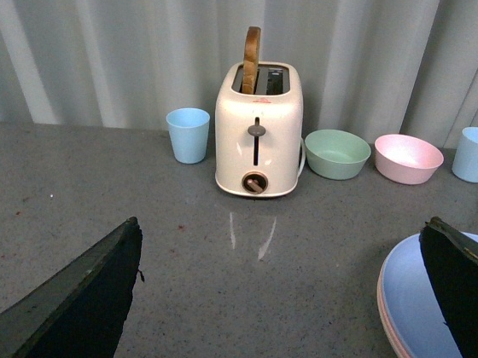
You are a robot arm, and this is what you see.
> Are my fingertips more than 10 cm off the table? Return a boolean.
True
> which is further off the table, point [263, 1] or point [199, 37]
Point [263, 1]
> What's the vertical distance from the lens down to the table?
~34.8 cm
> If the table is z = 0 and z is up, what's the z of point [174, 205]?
~0.0 cm
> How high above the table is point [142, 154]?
~0.0 cm
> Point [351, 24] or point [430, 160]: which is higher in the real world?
Point [351, 24]
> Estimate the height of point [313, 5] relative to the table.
~26.6 cm
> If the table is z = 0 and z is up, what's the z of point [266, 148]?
~10.7 cm
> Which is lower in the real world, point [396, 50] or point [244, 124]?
Point [244, 124]
